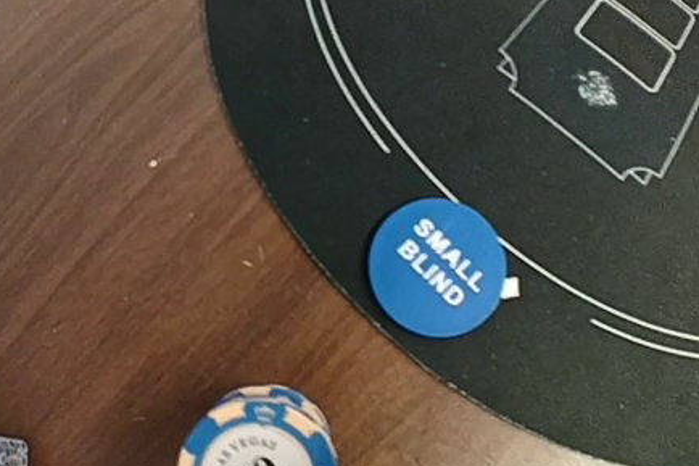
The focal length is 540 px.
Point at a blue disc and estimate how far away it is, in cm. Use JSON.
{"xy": [437, 265], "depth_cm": 18.2}
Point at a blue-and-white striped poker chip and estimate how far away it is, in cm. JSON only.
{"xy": [256, 465], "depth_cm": 12.5}
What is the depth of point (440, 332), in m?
0.176
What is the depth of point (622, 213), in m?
0.188
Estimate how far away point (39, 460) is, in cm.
17.4
